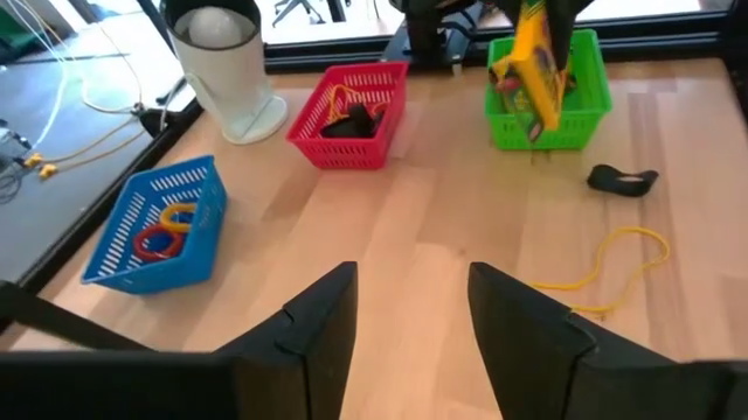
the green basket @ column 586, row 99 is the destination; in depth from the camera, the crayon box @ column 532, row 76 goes farther
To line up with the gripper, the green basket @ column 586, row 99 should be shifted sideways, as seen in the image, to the left.
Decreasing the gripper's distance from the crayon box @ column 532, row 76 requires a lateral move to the right.
